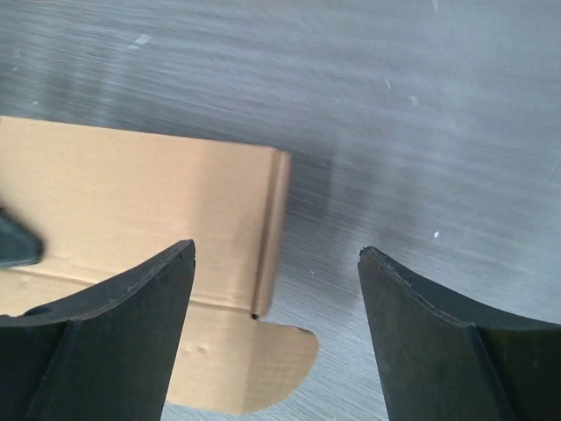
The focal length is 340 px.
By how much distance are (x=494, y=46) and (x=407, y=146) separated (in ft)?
0.246

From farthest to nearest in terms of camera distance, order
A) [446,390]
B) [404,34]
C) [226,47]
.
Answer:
[226,47] > [404,34] > [446,390]

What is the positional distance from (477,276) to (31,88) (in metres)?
0.470

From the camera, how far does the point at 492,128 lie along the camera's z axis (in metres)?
0.206

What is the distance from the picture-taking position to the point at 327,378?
253 millimetres

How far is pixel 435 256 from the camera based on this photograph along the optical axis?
221 millimetres

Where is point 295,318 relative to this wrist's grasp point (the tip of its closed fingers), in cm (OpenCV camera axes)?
(1.3, 6.5, 11.2)

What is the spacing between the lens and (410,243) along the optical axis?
22.7 centimetres

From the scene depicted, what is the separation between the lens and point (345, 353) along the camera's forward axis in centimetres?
24.7

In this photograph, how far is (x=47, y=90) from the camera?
14.52 inches

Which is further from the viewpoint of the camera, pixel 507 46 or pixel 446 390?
pixel 507 46

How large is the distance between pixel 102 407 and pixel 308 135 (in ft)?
0.690

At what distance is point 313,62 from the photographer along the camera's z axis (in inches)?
9.78

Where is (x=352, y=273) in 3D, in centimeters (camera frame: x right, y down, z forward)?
(5.0, 4.5, 24.3)

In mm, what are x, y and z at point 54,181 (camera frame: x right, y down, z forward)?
(-144, -18, 216)

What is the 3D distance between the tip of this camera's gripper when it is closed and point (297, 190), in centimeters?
11.4

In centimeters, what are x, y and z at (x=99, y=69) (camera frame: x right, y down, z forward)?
(-18.0, -13.9, 33.6)

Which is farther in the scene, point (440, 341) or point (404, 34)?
point (404, 34)

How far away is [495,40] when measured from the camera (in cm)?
20.3

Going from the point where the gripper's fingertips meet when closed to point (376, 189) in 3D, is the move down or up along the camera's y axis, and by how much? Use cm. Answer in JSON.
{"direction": "up", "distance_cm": 3.2}

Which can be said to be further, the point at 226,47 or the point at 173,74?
the point at 173,74

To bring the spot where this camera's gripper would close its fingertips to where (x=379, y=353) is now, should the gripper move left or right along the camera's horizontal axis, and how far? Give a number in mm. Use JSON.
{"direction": "right", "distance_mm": 37}

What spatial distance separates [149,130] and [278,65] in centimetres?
13.5

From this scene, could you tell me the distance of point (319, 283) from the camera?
9.97 inches

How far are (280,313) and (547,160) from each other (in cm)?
20.2

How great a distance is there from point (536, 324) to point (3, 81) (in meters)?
0.533

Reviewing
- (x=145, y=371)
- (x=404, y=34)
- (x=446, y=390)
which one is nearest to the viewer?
(x=446, y=390)
